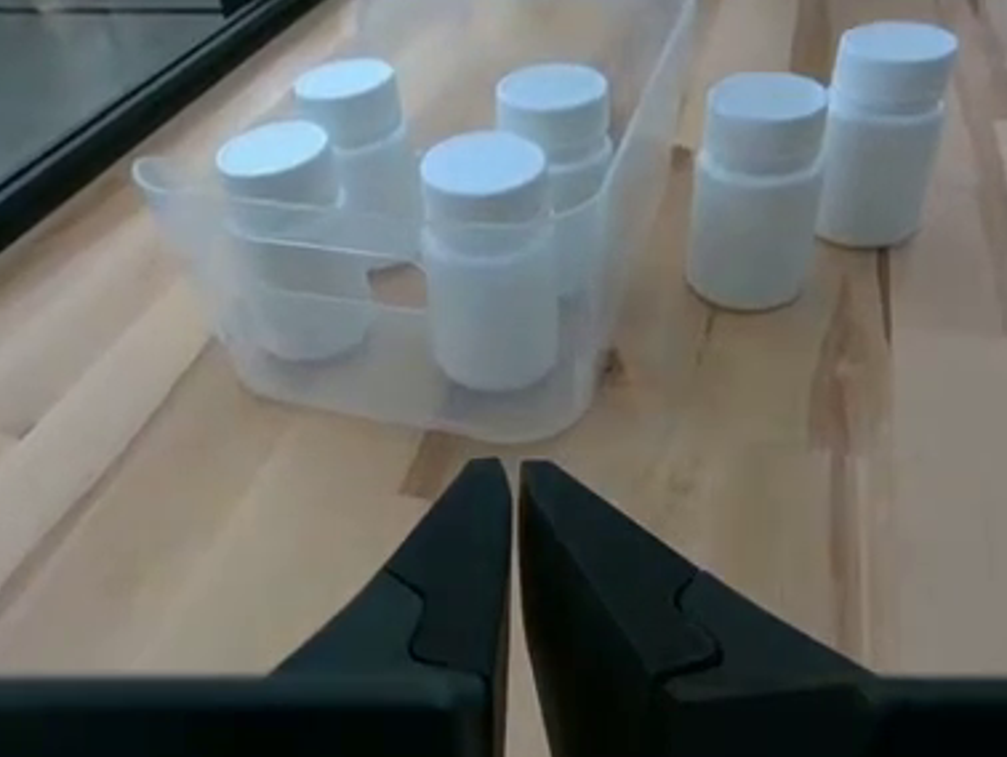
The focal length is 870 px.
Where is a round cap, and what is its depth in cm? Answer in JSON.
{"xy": [347, 89], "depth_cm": 30.0}
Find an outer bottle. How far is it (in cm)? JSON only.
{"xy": [896, 54], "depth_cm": 28.2}
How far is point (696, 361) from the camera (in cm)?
28.2
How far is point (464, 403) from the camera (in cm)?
26.3
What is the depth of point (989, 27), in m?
0.465
